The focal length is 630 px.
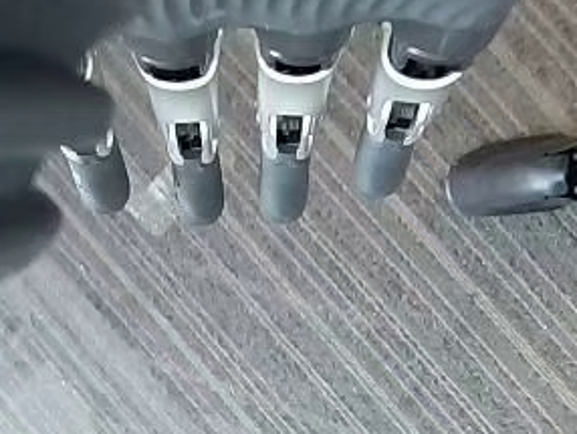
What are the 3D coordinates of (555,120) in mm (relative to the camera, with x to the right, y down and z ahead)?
(228, -80, 593)

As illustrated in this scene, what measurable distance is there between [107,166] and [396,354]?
0.521 metres

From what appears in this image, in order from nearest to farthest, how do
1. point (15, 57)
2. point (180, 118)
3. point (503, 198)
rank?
point (15, 57) < point (180, 118) < point (503, 198)

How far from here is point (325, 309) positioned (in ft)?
2.188

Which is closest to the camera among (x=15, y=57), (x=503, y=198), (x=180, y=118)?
(x=15, y=57)

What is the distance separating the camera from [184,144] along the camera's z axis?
18.1 centimetres

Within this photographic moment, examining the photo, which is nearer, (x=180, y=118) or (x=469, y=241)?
(x=180, y=118)

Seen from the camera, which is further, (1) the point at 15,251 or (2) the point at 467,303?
(2) the point at 467,303

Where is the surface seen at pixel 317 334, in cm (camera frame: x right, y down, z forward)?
(3.1, 12.5, 67.1)

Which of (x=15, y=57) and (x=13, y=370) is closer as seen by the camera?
(x=15, y=57)

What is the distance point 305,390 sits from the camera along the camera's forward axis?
2.244ft

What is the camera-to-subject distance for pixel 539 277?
0.616m

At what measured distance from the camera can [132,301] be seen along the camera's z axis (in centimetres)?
71.6

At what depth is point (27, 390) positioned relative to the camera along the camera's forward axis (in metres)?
0.776

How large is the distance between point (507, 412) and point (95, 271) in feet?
1.535

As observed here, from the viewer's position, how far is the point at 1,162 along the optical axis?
0.065 metres

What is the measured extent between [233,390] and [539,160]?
388mm

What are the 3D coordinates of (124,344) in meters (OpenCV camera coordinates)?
(-0.195, 0.150, 0.729)

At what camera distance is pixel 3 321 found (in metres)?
0.769

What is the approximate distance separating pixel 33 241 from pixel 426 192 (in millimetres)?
578

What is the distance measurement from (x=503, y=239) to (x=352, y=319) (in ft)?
0.534

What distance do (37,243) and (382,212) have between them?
57.7cm

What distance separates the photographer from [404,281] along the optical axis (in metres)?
0.644
